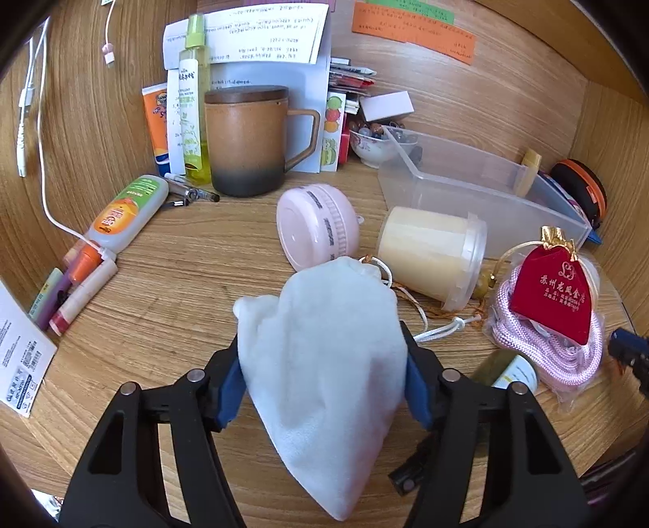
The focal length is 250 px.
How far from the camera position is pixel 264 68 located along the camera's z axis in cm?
21.8

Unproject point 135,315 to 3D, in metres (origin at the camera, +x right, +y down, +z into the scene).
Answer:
(-0.135, 0.037, 0.137)

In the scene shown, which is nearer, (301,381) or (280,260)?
(301,381)

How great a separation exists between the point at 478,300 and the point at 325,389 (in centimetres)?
16.0

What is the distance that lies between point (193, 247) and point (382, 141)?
0.257 m

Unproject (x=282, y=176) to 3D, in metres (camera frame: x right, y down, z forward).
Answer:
(-0.048, -0.098, 0.269)

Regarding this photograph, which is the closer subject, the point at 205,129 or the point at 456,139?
the point at 205,129

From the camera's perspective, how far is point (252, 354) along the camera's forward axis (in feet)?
0.297

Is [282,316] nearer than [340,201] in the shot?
Yes

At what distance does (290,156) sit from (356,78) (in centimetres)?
12.9

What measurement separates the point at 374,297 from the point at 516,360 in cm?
8.8

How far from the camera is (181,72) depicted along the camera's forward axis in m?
0.178

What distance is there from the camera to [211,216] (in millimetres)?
228

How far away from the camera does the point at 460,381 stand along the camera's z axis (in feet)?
0.224

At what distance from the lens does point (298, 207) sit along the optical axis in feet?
0.454

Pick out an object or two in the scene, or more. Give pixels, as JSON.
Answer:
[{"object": "clear bin", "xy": [478, 191]}]

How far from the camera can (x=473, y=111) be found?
1.079 ft

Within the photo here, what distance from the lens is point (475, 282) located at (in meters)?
0.129
